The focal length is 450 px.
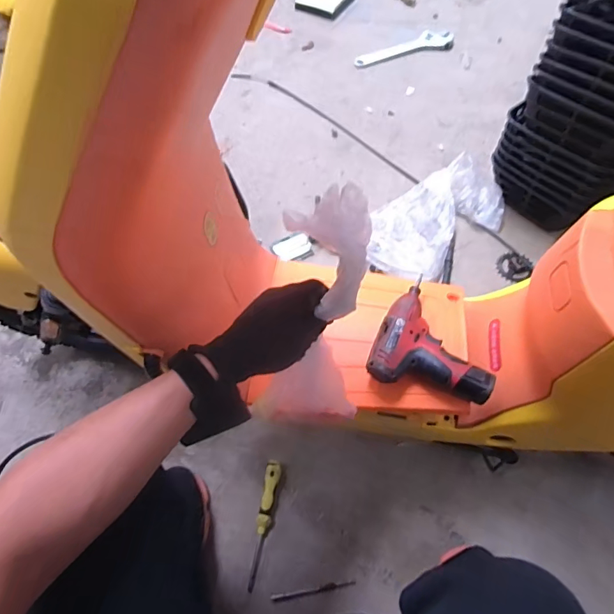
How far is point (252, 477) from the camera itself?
83.9 centimetres

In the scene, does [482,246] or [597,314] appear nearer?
[597,314]

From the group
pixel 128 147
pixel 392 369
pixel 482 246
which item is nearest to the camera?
pixel 128 147

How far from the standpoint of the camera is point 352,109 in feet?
4.402

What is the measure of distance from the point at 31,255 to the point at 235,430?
587 millimetres

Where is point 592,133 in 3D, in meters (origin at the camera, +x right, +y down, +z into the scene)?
(0.552, -0.336, 0.867)

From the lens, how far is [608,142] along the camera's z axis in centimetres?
85.0

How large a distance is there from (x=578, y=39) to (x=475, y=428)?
28.75 inches

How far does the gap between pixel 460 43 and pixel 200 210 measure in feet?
4.700

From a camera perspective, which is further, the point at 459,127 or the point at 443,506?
the point at 459,127

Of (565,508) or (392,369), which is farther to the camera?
(565,508)

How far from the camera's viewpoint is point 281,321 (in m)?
0.442

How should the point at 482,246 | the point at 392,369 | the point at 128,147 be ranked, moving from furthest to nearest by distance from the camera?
the point at 482,246 > the point at 392,369 > the point at 128,147

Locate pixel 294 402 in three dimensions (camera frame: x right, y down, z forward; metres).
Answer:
(-0.016, 0.125, 0.587)

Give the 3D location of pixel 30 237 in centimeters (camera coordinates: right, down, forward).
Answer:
(-20.7, -5.2, 33.5)

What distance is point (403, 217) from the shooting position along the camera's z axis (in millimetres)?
1121

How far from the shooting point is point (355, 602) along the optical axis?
2.402ft

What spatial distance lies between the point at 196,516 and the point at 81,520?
47.5 cm

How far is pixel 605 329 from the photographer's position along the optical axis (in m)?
0.478

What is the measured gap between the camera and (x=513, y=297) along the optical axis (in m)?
0.715

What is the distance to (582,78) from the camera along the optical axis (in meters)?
0.842

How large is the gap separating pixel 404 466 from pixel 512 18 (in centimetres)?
159.6

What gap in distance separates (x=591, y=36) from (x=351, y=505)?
0.952 m
